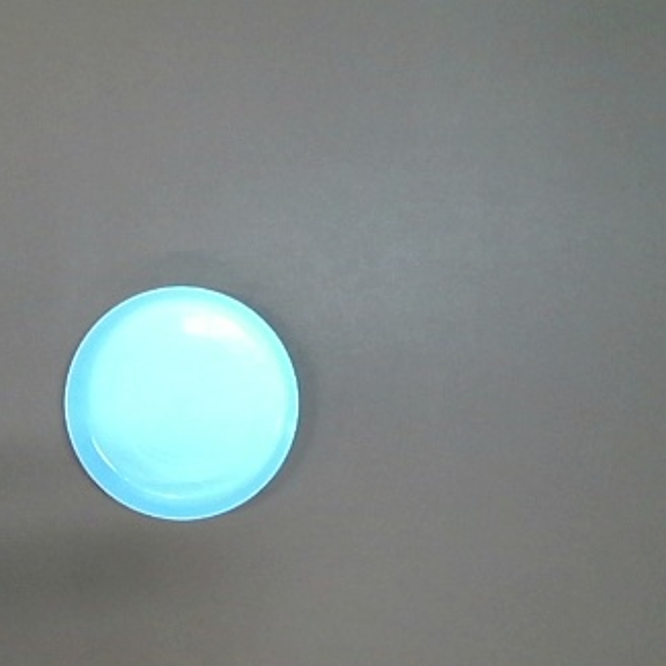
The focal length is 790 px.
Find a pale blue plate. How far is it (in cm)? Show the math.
Position in the image: (180, 383)
Edges: (181, 287), (181, 519)
Span in pixels = 519 - 287 = 232 px
Physical span: about 18.6 cm
Distance from the camera = focal length * physical span / span in pixels = 790 * 18.6 / 232 = 63.3 cm
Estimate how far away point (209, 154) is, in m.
0.623
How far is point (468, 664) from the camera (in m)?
0.649
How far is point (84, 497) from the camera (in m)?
0.648
